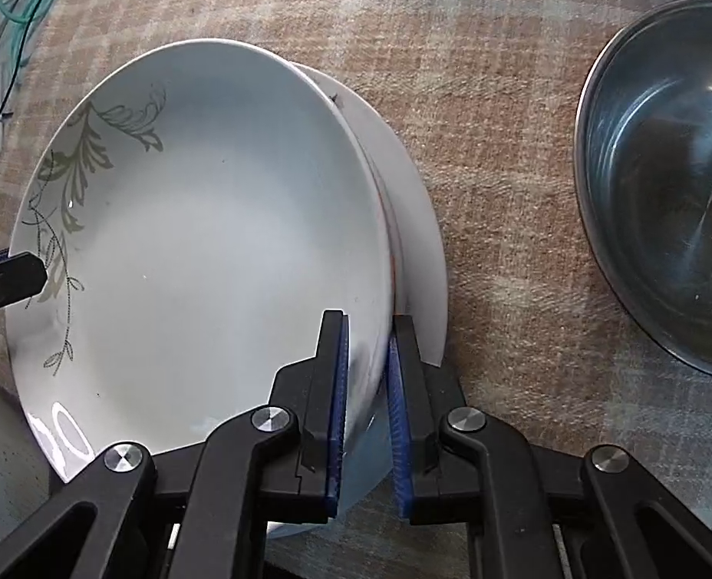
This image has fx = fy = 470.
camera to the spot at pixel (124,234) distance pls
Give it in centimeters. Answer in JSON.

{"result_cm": 18.7}

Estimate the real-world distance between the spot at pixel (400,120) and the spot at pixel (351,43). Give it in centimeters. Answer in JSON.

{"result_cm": 4.7}

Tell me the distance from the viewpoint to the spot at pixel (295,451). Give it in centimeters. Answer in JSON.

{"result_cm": 8.0}

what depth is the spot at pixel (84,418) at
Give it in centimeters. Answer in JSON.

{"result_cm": 17.3}

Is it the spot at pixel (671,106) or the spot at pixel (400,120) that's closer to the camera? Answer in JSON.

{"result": "spot at pixel (671,106)"}

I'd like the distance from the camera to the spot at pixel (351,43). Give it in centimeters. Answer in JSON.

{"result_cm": 19.4}

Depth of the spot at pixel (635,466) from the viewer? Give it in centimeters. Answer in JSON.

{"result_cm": 6.6}

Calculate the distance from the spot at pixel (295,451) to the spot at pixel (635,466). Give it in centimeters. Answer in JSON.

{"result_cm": 5.8}

